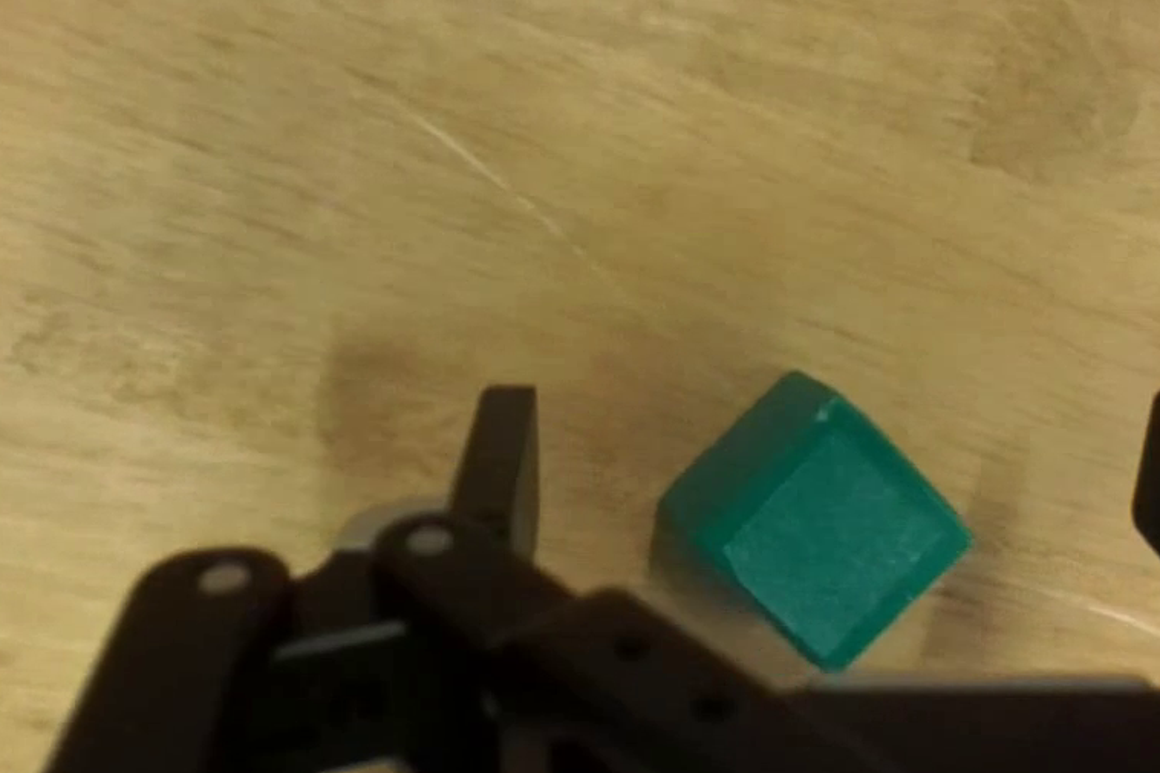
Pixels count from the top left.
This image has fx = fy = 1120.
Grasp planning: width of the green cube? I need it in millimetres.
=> ~40 millimeters
